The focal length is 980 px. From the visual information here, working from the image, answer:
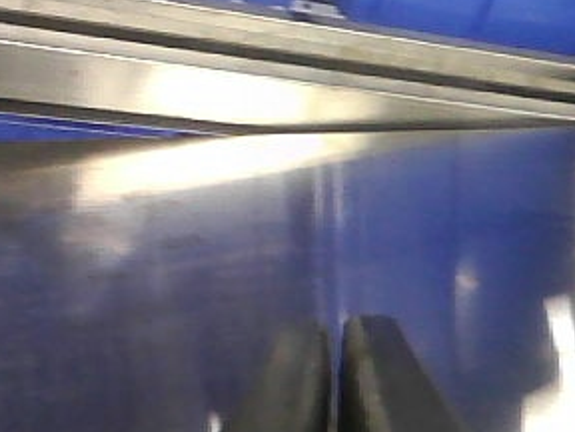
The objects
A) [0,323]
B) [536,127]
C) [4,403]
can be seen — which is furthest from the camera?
[536,127]

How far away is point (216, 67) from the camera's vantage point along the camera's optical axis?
2.244ft

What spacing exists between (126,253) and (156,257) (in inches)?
0.67

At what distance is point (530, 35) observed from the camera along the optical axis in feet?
2.78

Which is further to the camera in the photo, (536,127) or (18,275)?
(536,127)

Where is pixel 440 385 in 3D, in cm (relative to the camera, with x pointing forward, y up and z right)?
(50.2, -8.4, 7.7)

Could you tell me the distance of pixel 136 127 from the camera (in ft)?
2.29

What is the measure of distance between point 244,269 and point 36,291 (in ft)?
0.37

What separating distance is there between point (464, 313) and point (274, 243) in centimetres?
11.9

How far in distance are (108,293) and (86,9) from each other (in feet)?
0.76

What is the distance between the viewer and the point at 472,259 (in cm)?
60.3

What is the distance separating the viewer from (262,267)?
56.8cm

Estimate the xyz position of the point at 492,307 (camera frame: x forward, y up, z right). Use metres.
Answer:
(0.564, -0.052, 0.117)

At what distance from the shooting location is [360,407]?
0.10m

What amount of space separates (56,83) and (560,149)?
37.5 cm

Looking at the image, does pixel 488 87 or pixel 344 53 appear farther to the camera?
pixel 488 87

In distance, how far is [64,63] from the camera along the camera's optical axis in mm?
644

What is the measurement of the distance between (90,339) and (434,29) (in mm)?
443

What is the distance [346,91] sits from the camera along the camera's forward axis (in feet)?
2.36

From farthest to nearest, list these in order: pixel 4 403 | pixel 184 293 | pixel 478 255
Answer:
1. pixel 478 255
2. pixel 184 293
3. pixel 4 403

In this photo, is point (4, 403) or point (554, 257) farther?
point (554, 257)

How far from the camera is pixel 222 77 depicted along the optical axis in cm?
68.3

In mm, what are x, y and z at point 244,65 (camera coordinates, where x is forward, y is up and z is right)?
(700, 107, -31)
